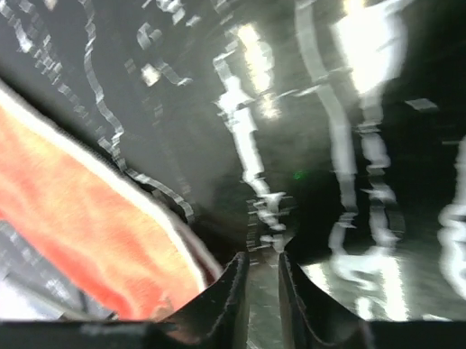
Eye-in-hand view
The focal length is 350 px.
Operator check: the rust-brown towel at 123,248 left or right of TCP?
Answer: Left.
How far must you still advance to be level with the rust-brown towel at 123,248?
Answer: About 0.036 metres.
